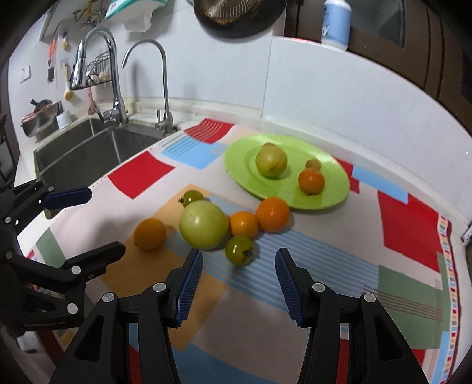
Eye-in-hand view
> Quick check: width of the tangerine at <273, 212>? Tell me briefly.
Maybe 36 mm.
> What's the range from the camera to the tangerine at <273, 212>? Tell me briefly.
Estimated at 192 mm.
> For this photo, is the yellow fruit at <150, 234> or the green plate at <239, 156> closer to the camera? Answer in a sentence.
The yellow fruit sits closer.
